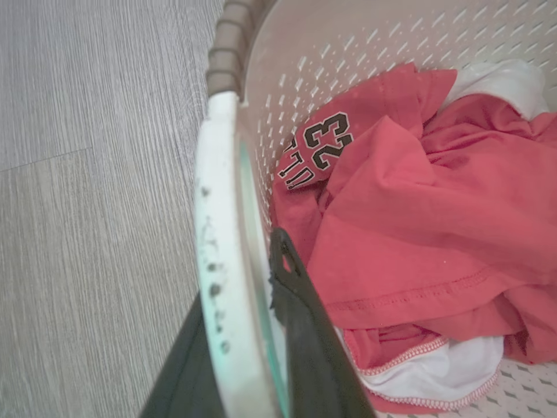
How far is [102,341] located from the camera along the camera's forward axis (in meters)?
0.229

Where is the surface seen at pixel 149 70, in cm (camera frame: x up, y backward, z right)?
(13.6, -26.4, -12.5)

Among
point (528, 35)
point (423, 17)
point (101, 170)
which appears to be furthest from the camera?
point (101, 170)

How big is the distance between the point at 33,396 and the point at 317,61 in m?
0.334

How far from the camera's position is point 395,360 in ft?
0.519

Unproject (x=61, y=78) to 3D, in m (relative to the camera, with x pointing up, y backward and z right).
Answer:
(0.129, -0.258, -0.213)

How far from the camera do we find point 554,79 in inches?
7.91

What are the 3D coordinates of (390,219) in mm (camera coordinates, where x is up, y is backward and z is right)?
(-5, -147, 57)

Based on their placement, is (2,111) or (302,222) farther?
(2,111)

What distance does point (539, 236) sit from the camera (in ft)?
0.461

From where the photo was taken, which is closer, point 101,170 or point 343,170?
point 343,170

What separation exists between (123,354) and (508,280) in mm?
275

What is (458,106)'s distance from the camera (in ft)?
0.644

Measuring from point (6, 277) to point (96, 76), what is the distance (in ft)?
0.664

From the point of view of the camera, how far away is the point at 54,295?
0.761 ft

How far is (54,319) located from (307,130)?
25.9 centimetres

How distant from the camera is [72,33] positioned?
0.265m

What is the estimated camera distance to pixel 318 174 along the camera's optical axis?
0.190 m

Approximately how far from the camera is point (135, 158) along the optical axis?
0.252 metres

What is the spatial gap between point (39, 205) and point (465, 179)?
33.3cm

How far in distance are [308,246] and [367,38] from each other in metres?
0.125

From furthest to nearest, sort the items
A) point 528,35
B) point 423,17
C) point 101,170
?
point 101,170 → point 528,35 → point 423,17

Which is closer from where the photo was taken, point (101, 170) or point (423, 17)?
point (423, 17)
